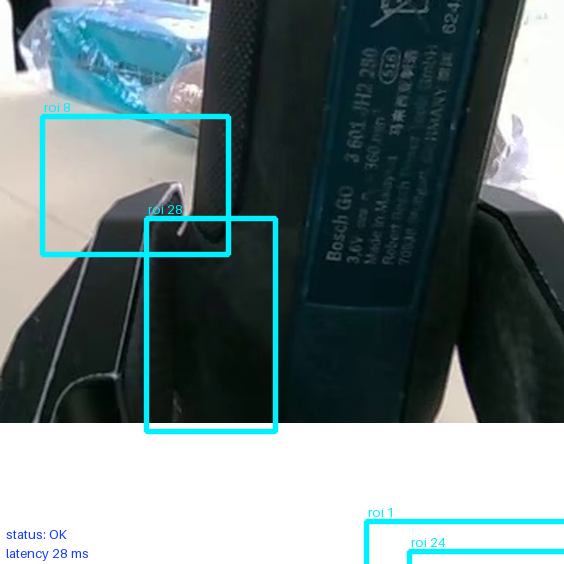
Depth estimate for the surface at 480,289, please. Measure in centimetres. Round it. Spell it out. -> Eight centimetres
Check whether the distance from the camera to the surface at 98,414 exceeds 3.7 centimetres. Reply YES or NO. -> YES
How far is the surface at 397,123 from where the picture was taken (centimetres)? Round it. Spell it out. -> Seven centimetres
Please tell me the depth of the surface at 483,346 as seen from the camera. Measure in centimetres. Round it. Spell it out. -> Eight centimetres
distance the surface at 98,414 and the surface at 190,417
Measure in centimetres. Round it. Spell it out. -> Three centimetres
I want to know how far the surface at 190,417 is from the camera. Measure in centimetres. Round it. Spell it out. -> Nine centimetres
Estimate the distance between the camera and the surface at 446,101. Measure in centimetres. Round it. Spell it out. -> Seven centimetres
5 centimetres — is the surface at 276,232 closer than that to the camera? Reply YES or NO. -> NO
